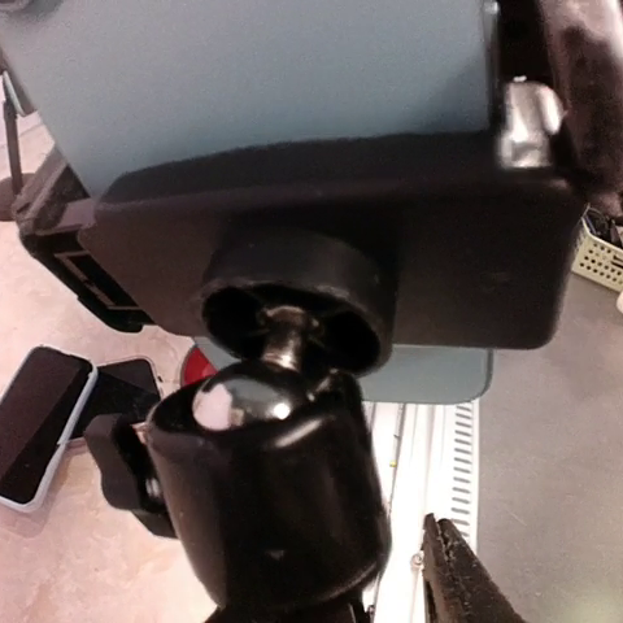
Is 100 mm more than the distance from the fingertips to the dark phone seen at (22, 440)?
Options: No | Yes
Answer: No
